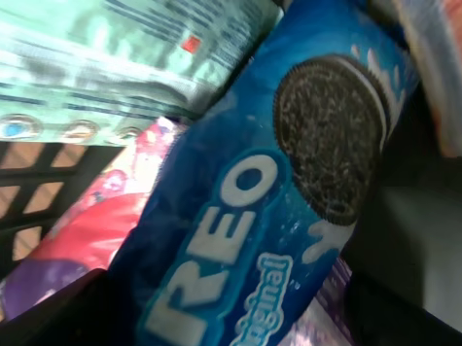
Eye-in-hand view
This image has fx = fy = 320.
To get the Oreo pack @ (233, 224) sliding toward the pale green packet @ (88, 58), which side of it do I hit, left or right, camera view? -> right
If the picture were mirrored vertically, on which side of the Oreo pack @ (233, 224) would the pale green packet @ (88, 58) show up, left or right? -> left
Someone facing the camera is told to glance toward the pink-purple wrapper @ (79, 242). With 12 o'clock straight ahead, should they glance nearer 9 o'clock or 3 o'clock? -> 3 o'clock
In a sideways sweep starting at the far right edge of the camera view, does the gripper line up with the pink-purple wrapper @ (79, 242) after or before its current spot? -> after
